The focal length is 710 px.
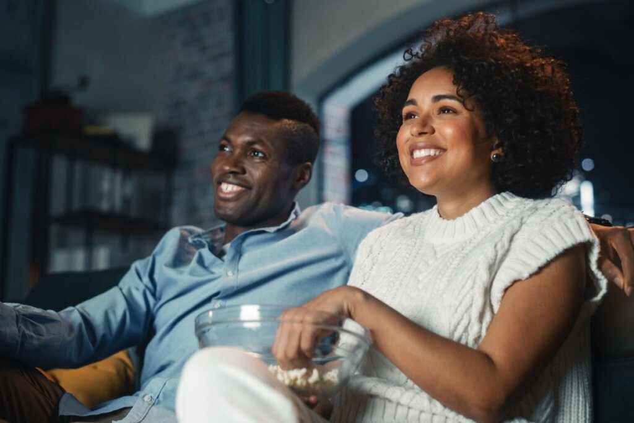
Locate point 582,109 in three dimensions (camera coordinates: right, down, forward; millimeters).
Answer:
(569, -217, 1519)

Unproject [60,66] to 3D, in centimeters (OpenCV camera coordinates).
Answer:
(-173, -98, 479)

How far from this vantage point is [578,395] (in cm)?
127

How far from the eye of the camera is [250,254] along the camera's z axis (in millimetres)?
1910

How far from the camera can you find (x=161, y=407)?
1.65 meters

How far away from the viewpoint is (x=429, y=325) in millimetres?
1263

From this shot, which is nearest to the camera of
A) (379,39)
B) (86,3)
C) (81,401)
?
(81,401)

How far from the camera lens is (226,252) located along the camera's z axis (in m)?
1.97

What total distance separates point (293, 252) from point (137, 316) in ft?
1.52

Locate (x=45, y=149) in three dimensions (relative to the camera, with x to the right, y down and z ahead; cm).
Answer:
(-171, -39, 447)

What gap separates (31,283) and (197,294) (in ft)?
9.05

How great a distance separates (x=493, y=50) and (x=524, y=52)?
7cm

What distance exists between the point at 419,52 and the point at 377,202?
276cm

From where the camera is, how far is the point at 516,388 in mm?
1079

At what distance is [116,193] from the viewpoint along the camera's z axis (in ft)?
15.8

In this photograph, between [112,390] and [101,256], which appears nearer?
[112,390]

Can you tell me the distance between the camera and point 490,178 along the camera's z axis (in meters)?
1.42

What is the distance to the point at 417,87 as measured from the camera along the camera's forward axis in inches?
57.3

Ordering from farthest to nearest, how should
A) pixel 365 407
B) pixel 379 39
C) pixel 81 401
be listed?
pixel 379 39 → pixel 81 401 → pixel 365 407

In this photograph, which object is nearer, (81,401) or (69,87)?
(81,401)

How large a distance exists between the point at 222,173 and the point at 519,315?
1.17m

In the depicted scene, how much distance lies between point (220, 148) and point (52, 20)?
125 inches

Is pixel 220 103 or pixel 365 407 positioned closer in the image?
pixel 365 407
